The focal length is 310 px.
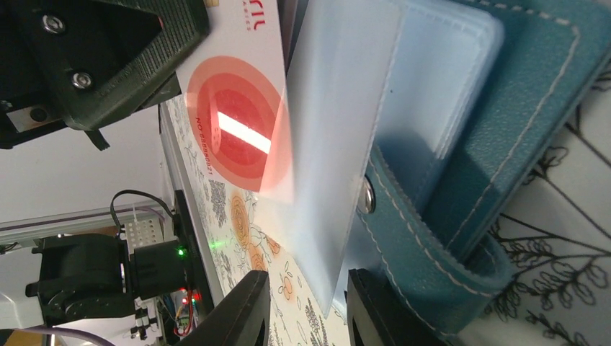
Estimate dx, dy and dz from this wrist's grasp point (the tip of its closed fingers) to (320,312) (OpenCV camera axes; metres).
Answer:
(0.004, 0.025, 0.037)

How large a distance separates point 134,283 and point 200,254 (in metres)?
0.075

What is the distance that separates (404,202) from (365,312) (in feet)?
0.090

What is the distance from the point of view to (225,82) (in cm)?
11.0

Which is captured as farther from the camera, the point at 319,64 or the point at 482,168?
the point at 319,64

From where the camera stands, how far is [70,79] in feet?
0.406

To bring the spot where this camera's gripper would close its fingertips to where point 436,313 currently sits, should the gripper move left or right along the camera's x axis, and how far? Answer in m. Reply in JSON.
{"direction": "right", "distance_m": 0.024}

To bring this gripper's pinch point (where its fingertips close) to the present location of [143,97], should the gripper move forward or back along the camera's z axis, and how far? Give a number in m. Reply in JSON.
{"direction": "forward", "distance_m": 0.034}

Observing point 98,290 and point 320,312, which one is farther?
point 98,290

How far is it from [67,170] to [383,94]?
0.683 metres

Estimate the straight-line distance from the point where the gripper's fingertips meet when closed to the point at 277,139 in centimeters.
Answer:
4.9

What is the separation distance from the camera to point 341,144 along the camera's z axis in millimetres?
81

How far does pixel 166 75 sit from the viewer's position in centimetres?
11.9

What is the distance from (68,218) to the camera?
0.640m

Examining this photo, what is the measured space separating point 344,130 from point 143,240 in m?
0.779

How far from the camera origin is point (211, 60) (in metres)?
0.109

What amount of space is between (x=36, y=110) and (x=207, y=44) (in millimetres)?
91

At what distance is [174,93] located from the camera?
0.156 m

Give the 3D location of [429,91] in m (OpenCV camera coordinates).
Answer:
(0.026, -0.018, 0.064)

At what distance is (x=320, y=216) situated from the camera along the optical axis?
0.097 metres

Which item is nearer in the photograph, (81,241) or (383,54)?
(383,54)

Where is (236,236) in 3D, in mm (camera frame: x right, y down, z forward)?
(-53, 46, 232)

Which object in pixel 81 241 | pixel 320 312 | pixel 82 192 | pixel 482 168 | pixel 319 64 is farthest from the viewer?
pixel 82 192

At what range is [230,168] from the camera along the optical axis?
0.414 ft

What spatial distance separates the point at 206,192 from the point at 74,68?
19.6 cm

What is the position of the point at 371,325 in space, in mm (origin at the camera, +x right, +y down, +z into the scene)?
(14, 32, 66)

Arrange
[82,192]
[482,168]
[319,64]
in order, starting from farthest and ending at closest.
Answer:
1. [82,192]
2. [319,64]
3. [482,168]
